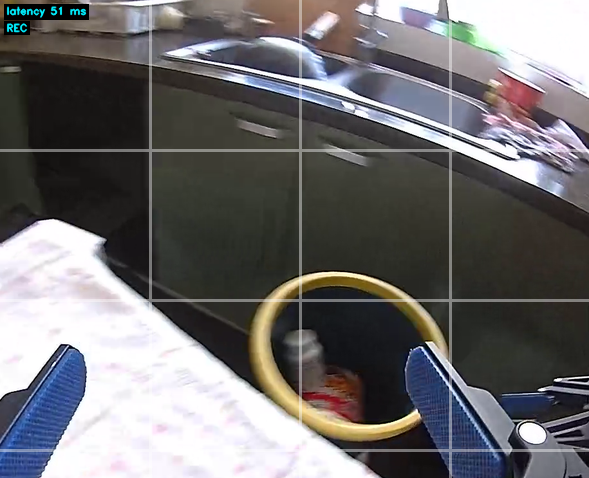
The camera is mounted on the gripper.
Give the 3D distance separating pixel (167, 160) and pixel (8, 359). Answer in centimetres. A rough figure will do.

72

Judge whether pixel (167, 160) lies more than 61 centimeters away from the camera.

yes

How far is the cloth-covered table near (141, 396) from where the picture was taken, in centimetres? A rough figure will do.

30

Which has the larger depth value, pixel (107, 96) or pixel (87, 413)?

pixel (107, 96)

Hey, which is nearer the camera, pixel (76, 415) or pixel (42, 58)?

pixel (76, 415)

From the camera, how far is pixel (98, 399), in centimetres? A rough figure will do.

28

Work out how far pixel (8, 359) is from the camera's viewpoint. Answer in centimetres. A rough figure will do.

28

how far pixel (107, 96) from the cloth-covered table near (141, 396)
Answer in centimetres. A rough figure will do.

86

